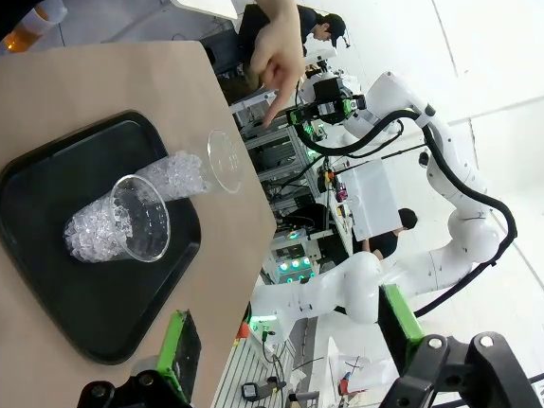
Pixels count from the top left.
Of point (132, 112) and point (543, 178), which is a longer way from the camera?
point (543, 178)
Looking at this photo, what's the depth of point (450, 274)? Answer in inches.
30.2
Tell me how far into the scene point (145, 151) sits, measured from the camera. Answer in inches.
21.1
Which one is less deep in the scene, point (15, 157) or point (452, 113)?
point (15, 157)
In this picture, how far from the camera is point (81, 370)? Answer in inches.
12.4
